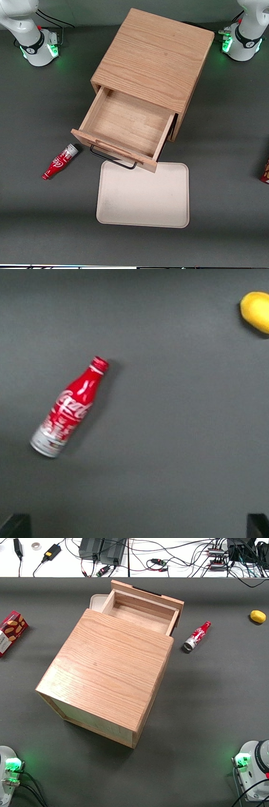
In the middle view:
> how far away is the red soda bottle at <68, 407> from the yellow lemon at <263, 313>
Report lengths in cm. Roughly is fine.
The distance is about 35 cm.
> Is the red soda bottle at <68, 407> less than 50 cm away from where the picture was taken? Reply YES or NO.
NO.
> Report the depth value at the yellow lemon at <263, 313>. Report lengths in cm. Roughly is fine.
It's about 58 cm away.
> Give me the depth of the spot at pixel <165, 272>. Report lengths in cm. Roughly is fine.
Estimated at 63 cm.
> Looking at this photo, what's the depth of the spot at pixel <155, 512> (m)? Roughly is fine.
I'd say 0.66 m.
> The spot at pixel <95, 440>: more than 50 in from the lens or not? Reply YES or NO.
NO.
